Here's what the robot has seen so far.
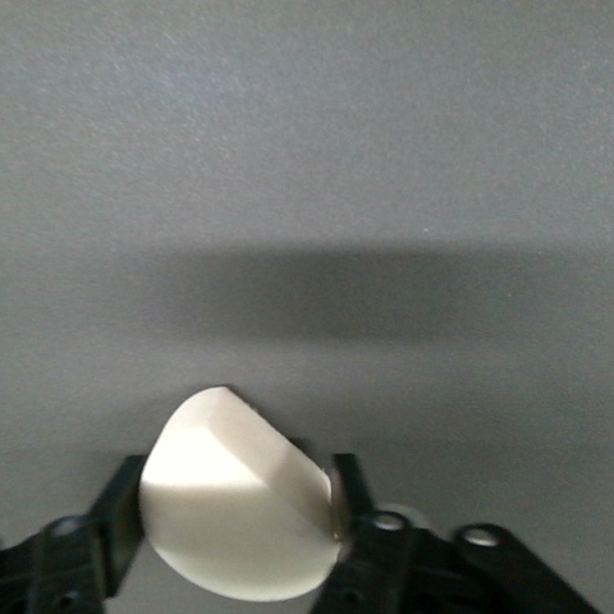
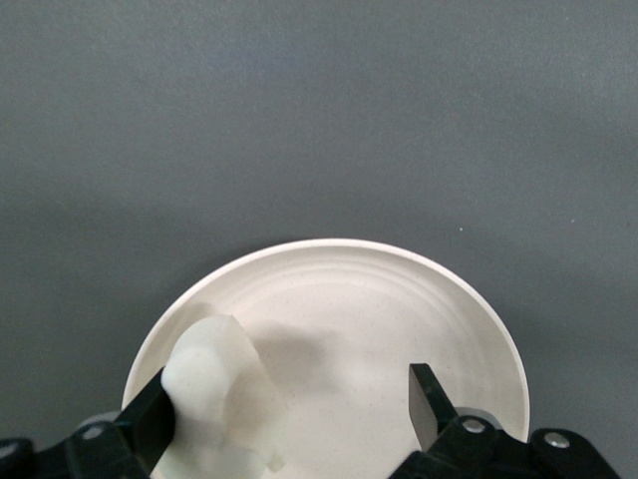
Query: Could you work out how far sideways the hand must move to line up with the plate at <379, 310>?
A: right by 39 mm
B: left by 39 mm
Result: A
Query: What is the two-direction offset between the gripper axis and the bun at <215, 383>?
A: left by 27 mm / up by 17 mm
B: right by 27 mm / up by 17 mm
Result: A
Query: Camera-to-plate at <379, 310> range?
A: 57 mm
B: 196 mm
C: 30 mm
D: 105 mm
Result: B
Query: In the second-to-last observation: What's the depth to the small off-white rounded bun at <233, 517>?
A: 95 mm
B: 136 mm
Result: B
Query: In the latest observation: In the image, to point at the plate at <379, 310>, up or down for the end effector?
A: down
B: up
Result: B
